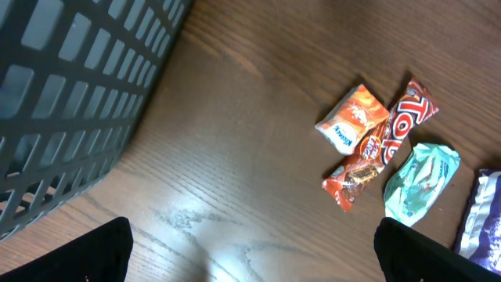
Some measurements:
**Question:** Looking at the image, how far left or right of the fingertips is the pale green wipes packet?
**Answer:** 0.200 m right

